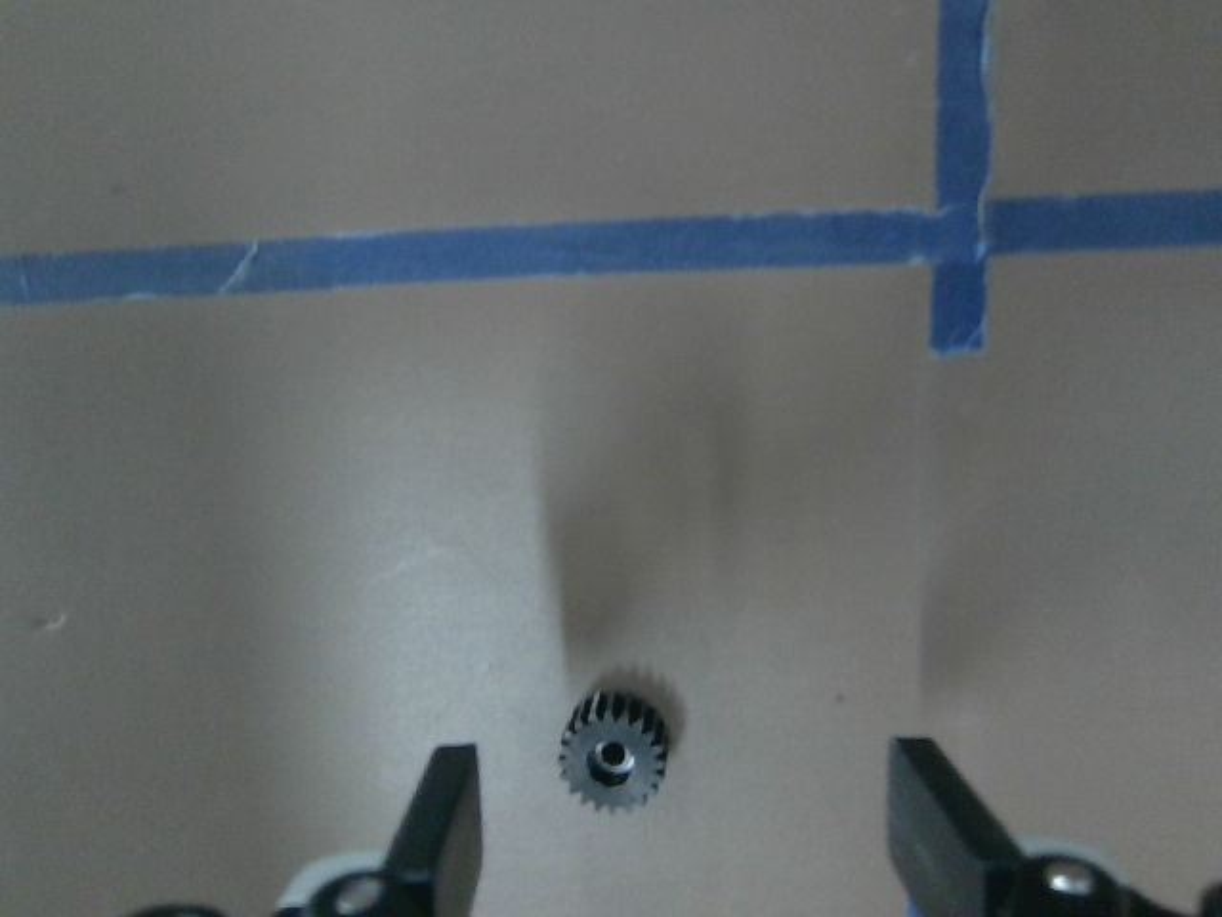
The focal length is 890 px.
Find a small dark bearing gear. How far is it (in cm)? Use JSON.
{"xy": [613, 744], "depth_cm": 18.1}
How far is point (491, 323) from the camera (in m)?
0.174
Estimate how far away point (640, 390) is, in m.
0.173
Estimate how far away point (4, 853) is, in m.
0.204
